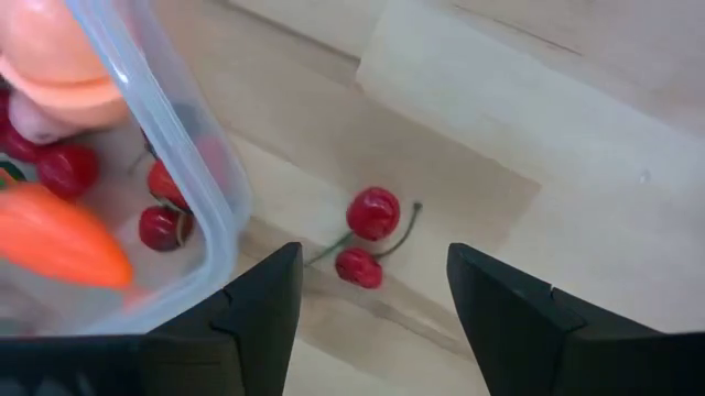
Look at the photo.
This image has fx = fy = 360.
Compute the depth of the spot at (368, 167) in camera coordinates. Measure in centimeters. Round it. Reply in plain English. The spot at (368, 167) is at a depth of 17 centimeters.
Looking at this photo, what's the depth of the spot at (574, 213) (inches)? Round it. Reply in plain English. Along the camera's viewing axis, the spot at (574, 213) is 6 inches out.
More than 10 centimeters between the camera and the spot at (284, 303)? no
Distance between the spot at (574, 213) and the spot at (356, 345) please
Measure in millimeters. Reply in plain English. The spot at (574, 213) and the spot at (356, 345) sit about 126 millimeters from each other.
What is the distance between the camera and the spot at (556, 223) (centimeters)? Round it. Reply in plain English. The range from the camera to the spot at (556, 223) is 16 centimeters.
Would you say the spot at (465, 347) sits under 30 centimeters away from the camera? yes
